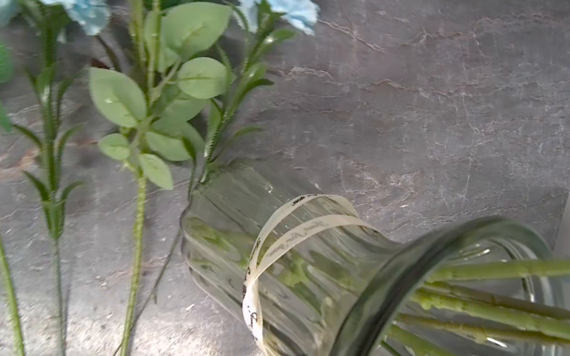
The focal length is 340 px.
Prompt: Using depth, how far is pixel 147,44 from pixel 186,165 in millimeters?
Response: 90 mm

Prompt: Quick one: depth of pixel 186,165 in millimeters?
Response: 298 mm

Prompt: Can you tell how far pixel 452,108 is from the camera in millimeters?
Response: 324 mm

Prompt: What's the depth of pixel 146,89 in this frame in millimeters?
Response: 270 mm

Prompt: How distant is pixel 146,89 from pixel 452,108 in millimeters?
Response: 277 mm

